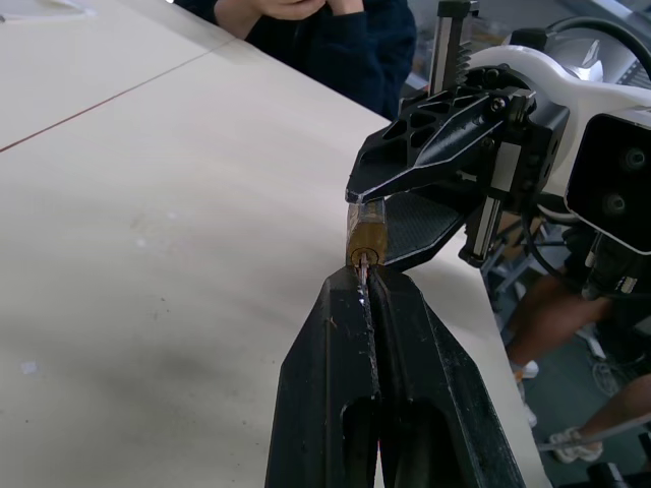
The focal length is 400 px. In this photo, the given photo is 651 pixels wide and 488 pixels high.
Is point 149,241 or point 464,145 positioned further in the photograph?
point 149,241

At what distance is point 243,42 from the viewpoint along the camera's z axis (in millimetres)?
635

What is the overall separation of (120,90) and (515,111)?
1.104 ft

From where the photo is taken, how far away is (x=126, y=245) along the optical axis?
226mm

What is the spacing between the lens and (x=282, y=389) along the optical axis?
0.204 feet

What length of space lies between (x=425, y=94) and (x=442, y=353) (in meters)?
0.11

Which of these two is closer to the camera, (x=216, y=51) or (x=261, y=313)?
(x=261, y=313)

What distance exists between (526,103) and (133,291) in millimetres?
195

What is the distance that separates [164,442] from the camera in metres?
0.16

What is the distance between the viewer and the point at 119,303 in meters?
0.20

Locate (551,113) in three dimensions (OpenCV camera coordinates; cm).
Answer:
(7.7, -4.6, 13.6)

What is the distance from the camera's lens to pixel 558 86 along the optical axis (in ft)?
0.47

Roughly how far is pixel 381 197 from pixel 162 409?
0.436 feet

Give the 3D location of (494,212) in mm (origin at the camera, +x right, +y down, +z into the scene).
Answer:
(69, -14, 163)

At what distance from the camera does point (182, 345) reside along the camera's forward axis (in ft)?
0.64

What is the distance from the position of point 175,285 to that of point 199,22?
53.8 centimetres

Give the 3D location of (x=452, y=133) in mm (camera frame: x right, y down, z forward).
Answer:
(37, -33, 116)

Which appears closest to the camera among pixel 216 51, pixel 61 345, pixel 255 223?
pixel 61 345

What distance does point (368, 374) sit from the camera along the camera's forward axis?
0.06 metres

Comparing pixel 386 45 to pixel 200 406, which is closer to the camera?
pixel 200 406

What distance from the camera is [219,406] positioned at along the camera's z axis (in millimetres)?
180

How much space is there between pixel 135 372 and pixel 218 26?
61.5cm

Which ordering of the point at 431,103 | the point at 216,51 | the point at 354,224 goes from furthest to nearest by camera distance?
the point at 216,51
the point at 431,103
the point at 354,224
